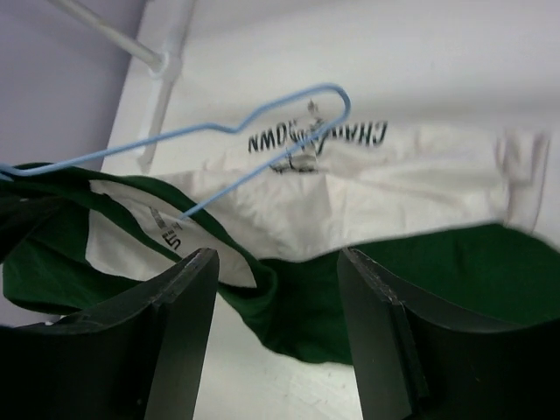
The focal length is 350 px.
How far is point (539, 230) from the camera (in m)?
0.272
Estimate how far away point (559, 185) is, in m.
0.271
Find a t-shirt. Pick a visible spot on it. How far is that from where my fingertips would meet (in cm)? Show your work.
Where the fingertips would meet: pixel (277, 257), depth ≈ 14.9 cm
T-shirt: pixel (438, 201), depth ≈ 29.7 cm
Ahead = object depth - fingertip depth = 29.7 - 14.9 = 14.8 cm
Right of the fingertips ≈ 14.0 cm
Down from the fingertips ≈ -2.7 cm
Total distance = √(ahead² + right² + down²) = √(14.8² + 14.0² + (-2.7)²) = 20.6 cm
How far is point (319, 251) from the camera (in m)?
0.340
